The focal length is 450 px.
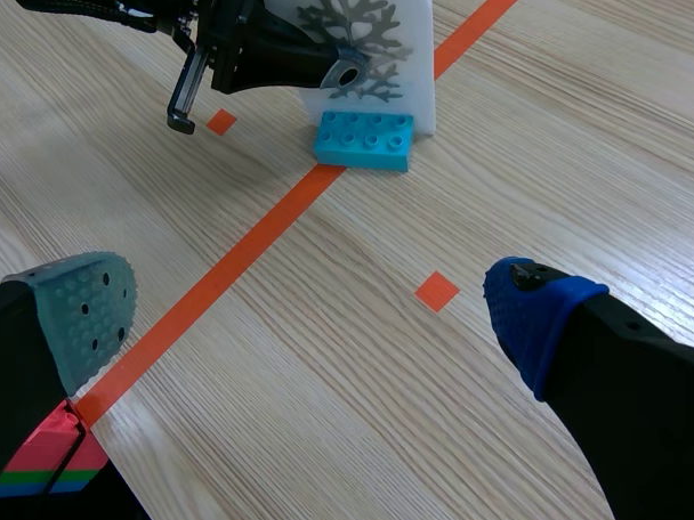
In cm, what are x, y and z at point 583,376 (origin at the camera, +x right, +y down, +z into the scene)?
(4.4, 2.2, 8.2)

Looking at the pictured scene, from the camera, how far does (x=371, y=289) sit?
0.287 meters

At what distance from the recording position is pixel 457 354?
0.263 metres

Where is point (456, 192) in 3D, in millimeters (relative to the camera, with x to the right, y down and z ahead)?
(74, -46, 304)

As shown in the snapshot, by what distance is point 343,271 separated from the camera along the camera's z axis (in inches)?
11.58

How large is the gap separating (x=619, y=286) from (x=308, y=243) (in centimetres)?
19.6

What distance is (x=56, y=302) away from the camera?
8.9 cm

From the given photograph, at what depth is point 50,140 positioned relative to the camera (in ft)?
1.257

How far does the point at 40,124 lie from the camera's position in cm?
39.3

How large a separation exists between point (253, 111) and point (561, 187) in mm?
238

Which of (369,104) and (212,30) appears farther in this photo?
(369,104)

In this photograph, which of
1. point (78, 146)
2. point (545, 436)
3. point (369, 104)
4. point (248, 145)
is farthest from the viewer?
point (78, 146)

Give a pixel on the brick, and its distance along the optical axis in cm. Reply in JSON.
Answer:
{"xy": [364, 139], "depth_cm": 30.6}

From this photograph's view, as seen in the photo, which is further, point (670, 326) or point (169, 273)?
point (169, 273)

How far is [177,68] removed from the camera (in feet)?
1.289

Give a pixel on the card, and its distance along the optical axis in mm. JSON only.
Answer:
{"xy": [379, 24], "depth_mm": 241}

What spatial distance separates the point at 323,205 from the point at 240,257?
6.8 cm

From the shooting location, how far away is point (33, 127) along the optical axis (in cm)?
39.3

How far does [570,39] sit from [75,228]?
408 millimetres
